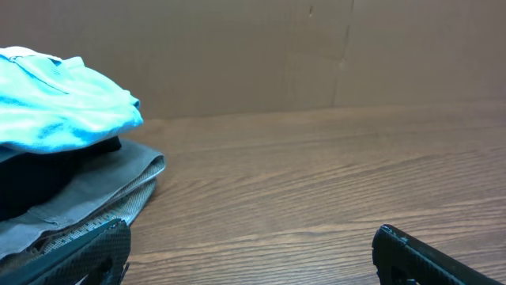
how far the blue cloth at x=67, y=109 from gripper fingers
9.0in
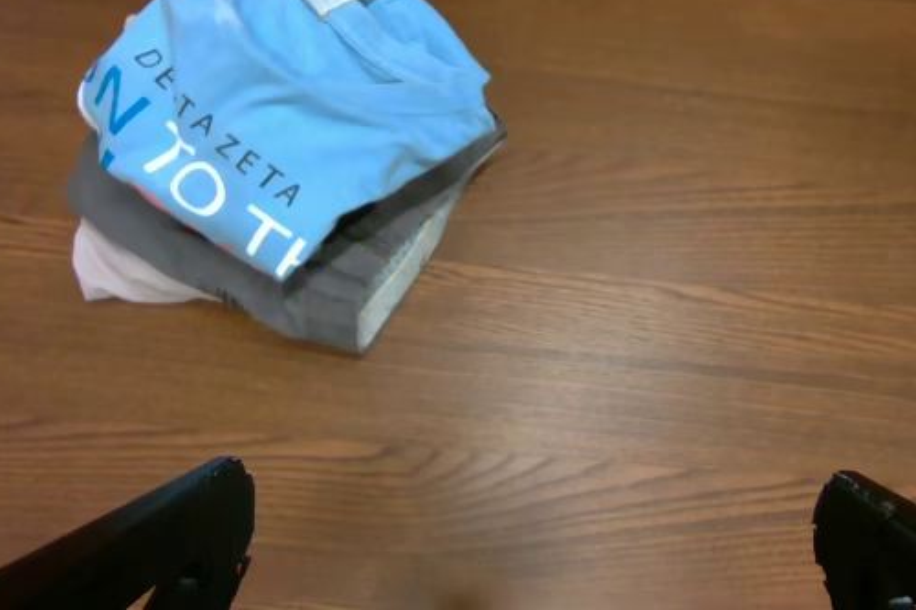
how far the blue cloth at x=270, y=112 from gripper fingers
13.5in
